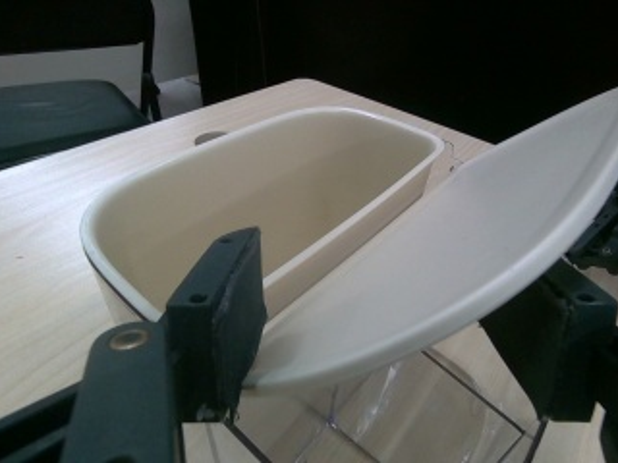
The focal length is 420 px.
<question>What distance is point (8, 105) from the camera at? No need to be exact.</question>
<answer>110 cm</answer>
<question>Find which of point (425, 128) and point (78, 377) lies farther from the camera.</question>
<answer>point (425, 128)</answer>
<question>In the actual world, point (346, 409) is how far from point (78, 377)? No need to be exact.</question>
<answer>15 cm</answer>
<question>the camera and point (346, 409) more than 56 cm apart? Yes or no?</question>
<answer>no</answer>
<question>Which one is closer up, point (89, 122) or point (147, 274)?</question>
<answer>point (147, 274)</answer>
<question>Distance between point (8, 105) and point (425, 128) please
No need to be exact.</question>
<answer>109 cm</answer>
